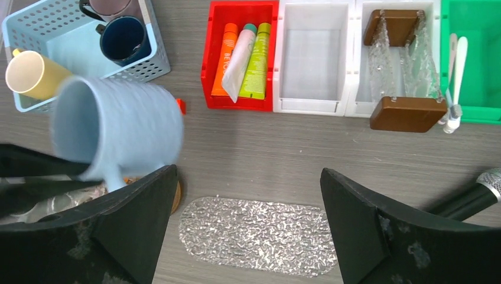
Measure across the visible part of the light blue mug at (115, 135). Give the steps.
Physical size ≈ 12.1 cm
Edge pixels: (51, 130), (181, 141)
Size in the image = √((181 - 51)² + (141 - 130)²) = 130 px
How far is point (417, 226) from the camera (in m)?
0.064
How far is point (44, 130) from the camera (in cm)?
55.6
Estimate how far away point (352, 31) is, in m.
0.394
